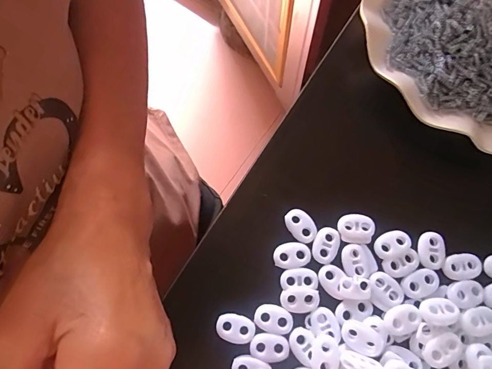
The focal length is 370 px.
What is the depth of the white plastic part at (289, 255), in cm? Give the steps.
Opposite edges: (273, 255), (310, 255)
Physical span: about 2.3 cm
Span in pixels = 310 - 273 = 37 px
Distance = focal length * physical span / span in pixels = 370 * 2.3 / 37 = 23.0 cm
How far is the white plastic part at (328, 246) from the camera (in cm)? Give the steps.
Opposite edges: (326, 227), (326, 264)
Physical span: about 2.3 cm
Span in pixels = 264 - 227 = 37 px
Distance = focal length * physical span / span in pixels = 370 * 2.3 / 37 = 23.0 cm
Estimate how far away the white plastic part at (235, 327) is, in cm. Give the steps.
Opposite edges: (215, 328), (255, 328)
Physical span: about 2.3 cm
Span in pixels = 255 - 215 = 40 px
Distance = focal length * physical span / span in pixels = 370 * 2.3 / 40 = 21.3 cm
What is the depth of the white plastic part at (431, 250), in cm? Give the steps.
Opposite edges: (431, 231), (432, 269)
Physical span: about 2.3 cm
Span in pixels = sqrt((432 - 431)^2 + (269 - 231)^2) = 38 px
Distance = focal length * physical span / span in pixels = 370 * 2.3 / 38 = 22.4 cm
